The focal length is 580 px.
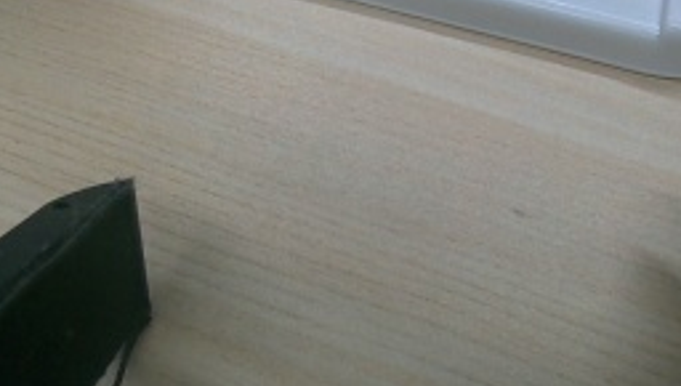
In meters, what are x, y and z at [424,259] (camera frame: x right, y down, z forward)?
(0.015, 0.011, 0.100)

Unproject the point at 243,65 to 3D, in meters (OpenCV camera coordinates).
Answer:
(-0.020, -0.026, 0.119)

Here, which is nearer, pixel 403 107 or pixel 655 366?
pixel 655 366

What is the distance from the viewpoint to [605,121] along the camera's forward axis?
0.358 ft

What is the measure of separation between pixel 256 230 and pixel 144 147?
0.028 metres

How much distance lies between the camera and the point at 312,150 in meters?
0.110

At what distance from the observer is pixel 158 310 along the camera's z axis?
0.099 metres

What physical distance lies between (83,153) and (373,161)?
55 millimetres

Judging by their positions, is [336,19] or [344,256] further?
[336,19]

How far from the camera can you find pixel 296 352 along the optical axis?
0.095m

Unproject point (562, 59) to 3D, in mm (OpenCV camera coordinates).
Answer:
(46, -27, 115)

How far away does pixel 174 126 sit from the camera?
11.3 cm

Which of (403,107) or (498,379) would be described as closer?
(498,379)

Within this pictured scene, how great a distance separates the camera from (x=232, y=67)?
11.8cm

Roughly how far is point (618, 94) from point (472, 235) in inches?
1.71

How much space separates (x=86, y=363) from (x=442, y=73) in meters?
0.081

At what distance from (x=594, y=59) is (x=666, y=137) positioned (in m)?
0.021

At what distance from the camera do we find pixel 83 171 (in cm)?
11.0

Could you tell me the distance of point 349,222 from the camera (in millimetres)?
103

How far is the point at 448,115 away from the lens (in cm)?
11.1
